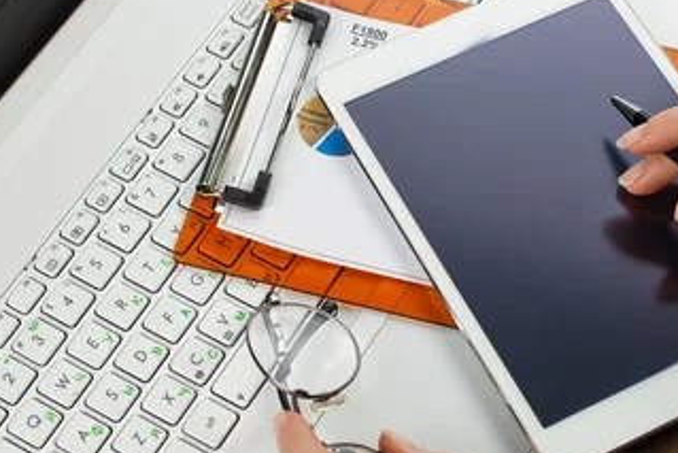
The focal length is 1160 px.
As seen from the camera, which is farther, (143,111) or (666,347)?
(143,111)

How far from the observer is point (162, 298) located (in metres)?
0.65

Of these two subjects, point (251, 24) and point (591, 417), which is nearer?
point (591, 417)

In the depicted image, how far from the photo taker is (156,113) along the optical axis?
0.71 metres

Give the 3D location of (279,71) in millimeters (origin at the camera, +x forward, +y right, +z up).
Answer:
(700, -35, 92)

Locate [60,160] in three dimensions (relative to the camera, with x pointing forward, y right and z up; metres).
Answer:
(0.70, -0.16, 0.04)

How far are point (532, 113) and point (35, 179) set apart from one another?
0.96 feet

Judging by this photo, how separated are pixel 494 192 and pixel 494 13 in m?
0.12

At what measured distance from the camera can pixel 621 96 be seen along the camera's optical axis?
26.1 inches

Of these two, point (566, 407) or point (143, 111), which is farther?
point (143, 111)

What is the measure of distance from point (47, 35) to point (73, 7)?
1.0 inches

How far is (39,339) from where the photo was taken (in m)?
0.65

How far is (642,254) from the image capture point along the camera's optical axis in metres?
0.62

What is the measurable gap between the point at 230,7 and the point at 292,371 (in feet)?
0.81

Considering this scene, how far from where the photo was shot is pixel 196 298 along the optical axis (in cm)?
65

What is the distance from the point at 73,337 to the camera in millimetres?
648

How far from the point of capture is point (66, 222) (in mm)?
681

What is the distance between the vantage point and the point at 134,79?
72 centimetres

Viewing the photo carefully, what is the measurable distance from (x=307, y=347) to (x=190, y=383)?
0.22 ft

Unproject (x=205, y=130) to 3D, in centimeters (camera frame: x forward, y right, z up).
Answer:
(70, -8, 6)

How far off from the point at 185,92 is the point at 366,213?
14cm
